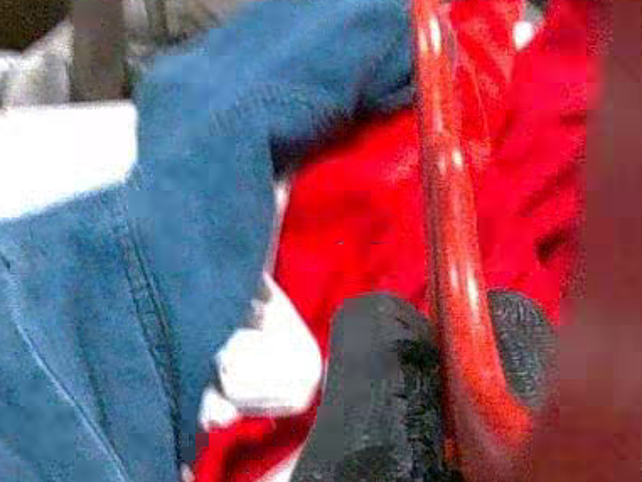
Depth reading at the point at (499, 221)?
34.1 cm from the camera.

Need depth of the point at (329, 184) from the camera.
About 37.0 cm.

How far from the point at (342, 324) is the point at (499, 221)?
Estimated: 27.0 cm.

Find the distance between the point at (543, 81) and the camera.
Its depth is about 41.1 cm.

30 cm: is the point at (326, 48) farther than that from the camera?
yes

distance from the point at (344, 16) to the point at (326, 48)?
About 3.0 cm, straight-line.

